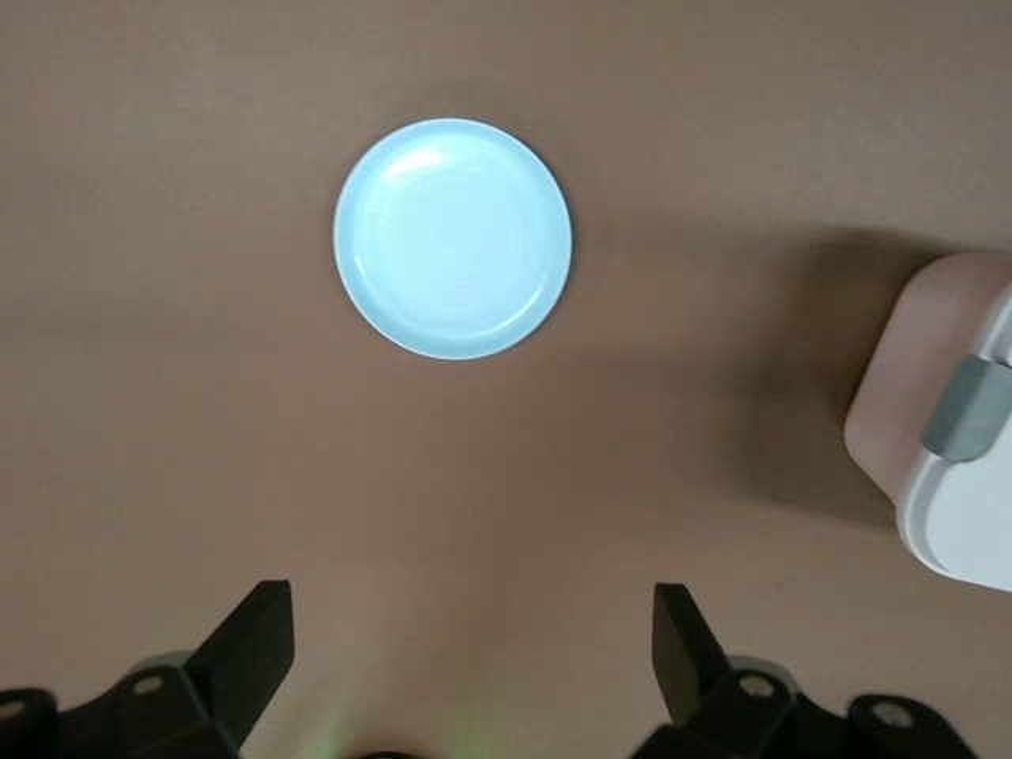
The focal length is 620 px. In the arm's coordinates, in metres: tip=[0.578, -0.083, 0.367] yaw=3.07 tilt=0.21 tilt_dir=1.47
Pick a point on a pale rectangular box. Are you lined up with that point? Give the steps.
Pale rectangular box: at (949, 429)
Where the gripper would land: (499, 333)
Offset right in the image ≈ 0.284 m
Offset up in the image ≈ -0.036 m
Image right, in the arm's axes = (cos(yaw), sin(yaw)) = (cos(3.07), sin(3.07)) = (-0.997, 0.072)
Image up, in the arm's axes = (-sin(yaw), cos(yaw)) = (-0.072, -0.997)
Move = offset right × image right + offset up × image up = 0.284 × (-0.997, 0.072) + (-0.036) × (-0.072, -0.997) = (-0.281, 0.056) m
Target = tip + move = (0.578, -0.083) + (-0.281, 0.056) = (0.297, -0.027) m
Length of the move = √((-0.281)² + 0.056²) = 0.287 m
Lined up (within 0.02 m)? 0.287 ≥ 0.02, so no
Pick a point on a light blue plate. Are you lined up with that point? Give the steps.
Light blue plate: at (454, 237)
Where the gripper would land: (499, 333)
Offset right in the image ≈ -0.034 m
Offset up in the image ≈ 0.079 m
Image right, in the arm's axes = (cos(yaw), sin(yaw)) = (cos(3.07), sin(3.07)) = (-0.997, 0.072)
Image up, in the arm's axes = (-sin(yaw), cos(yaw)) = (-0.072, -0.997)
Move = offset right × image right + offset up × image up = -0.034 × (-0.997, 0.072) + 0.079 × (-0.072, -0.997) = (0.028, -0.081) m
Target = tip + move = (0.578, -0.083) + (0.028, -0.081) = (0.606, -0.164) m
Length of the move = √(0.028² + (-0.081)²) = 0.086 m
Lined up (within 0.02 m)? 0.086 ≥ 0.02, so no
